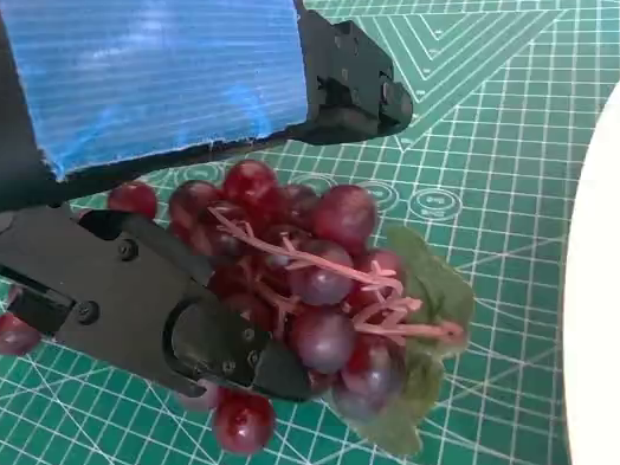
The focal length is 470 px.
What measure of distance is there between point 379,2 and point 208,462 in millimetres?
267

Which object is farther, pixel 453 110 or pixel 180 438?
pixel 453 110

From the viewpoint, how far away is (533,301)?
0.514 feet

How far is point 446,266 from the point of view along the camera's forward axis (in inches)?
6.64

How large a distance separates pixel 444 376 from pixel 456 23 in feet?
0.649

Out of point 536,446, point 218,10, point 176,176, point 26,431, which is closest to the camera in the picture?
point 218,10

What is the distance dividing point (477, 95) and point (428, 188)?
0.200 ft

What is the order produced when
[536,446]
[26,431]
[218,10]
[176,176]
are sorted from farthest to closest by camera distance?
[176,176]
[26,431]
[536,446]
[218,10]

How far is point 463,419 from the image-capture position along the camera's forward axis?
14.2 cm

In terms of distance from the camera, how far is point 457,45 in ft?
0.797

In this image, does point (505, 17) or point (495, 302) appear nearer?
point (495, 302)

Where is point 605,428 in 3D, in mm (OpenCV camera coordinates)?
(55, 37, 87)

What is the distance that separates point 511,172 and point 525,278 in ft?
0.162

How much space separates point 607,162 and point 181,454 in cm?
15.4

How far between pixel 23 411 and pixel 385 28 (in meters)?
0.260

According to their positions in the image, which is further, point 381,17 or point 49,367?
point 381,17

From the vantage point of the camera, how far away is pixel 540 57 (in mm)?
223

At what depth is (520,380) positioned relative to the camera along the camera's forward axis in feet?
0.472

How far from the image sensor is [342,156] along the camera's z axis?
0.710ft

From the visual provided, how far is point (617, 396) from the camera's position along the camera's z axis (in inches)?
3.65

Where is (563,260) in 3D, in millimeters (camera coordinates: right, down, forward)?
(89, 10, 162)

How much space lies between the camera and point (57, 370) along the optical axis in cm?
18.8

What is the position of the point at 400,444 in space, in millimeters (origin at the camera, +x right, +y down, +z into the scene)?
(27, 63, 140)
